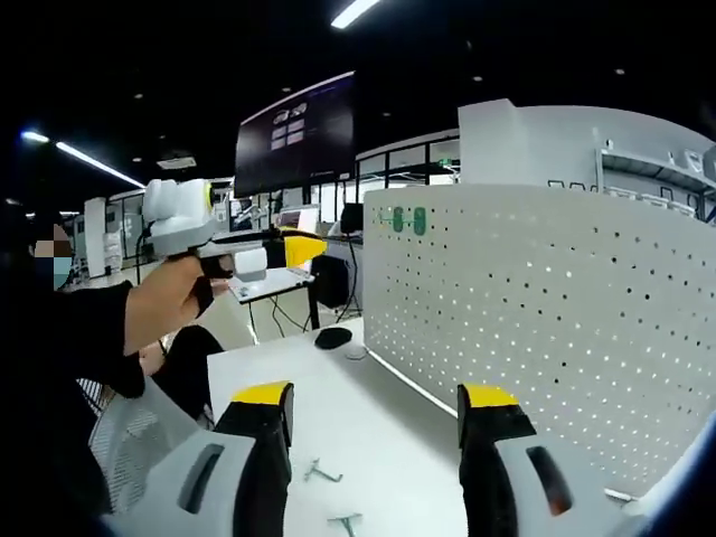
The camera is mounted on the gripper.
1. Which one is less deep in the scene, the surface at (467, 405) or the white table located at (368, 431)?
The surface at (467, 405)
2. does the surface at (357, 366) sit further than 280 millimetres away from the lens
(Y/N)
Y
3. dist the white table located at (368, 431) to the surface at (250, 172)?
92.8 centimetres
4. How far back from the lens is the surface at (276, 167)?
70.3 centimetres
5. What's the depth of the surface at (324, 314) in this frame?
255.5 centimetres
